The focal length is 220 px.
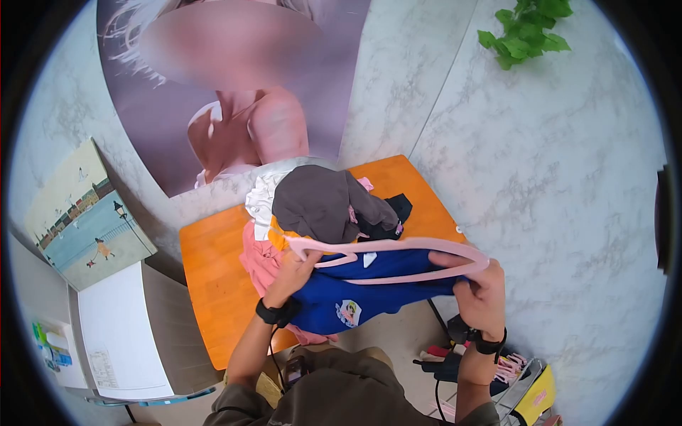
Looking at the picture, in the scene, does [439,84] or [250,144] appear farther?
[439,84]

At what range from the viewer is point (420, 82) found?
72.4cm

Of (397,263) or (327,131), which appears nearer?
(397,263)

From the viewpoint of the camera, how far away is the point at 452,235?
0.907m

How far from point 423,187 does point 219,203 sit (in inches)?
37.51

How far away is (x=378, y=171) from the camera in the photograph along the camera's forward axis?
3.474 ft

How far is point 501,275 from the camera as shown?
0.168 m

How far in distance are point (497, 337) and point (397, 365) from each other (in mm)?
1336

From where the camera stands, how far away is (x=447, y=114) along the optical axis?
2.720 feet

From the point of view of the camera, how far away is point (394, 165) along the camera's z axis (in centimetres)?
111.8

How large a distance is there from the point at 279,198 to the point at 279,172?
137 mm

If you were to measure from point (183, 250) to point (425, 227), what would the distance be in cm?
101.7

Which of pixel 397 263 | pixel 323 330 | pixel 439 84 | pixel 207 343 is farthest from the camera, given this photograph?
pixel 439 84

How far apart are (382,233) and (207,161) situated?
65.6cm

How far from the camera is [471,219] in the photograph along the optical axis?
934mm

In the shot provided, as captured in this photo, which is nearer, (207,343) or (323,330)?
(323,330)

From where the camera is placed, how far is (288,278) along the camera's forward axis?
353 millimetres

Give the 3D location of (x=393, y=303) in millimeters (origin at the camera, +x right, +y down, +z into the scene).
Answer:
(90, 143, 347)

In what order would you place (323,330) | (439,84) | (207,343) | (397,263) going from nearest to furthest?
(397,263) → (323,330) → (207,343) → (439,84)

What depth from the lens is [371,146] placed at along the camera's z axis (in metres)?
0.962

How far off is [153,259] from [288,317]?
3.012ft

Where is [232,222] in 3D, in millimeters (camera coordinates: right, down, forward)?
(-446, 11, 829)

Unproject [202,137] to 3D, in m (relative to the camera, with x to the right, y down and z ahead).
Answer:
(-0.406, -0.243, 0.516)
